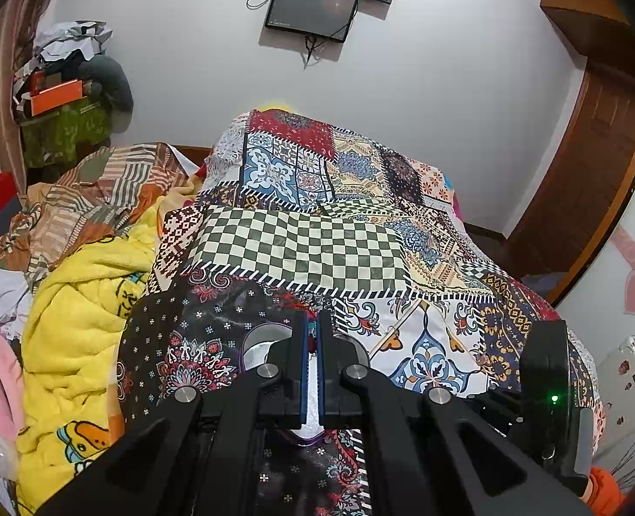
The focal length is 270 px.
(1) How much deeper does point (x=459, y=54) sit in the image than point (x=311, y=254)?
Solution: 28.8 inches
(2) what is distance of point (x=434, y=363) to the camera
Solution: 10.2 inches
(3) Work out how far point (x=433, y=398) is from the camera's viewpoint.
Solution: 2.6 inches
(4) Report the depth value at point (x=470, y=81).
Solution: 45.6 inches
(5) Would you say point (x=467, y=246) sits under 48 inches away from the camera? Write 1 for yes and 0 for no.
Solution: 1
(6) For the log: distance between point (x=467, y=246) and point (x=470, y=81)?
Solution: 50.4 inches
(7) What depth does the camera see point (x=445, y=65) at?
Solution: 43.6 inches
